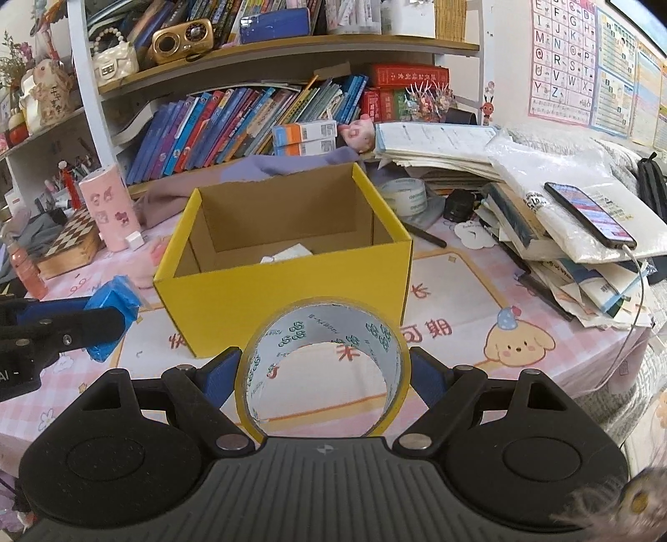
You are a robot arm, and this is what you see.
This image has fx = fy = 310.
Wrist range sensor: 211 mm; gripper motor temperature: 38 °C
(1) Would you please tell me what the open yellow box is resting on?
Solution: The cloth-covered desk
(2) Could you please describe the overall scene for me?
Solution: A black gripper is in front of a cluttered desk covered with a pink checked cloth, with an open yellow box in the middle. Shelves behind the desk are filled with colourful books and small ornaments. Papers, books and a plastic-wrapped item are piled up on the right, and charts hang on the wall.
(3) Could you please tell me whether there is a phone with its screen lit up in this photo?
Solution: Yes, a phone with a lit screen is on the right side.
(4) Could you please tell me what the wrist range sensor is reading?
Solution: The wrist range sensor is reading 211 mm.
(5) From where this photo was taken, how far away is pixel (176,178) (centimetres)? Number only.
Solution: 62.6
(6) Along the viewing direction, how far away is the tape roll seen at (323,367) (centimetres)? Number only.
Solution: 31.2
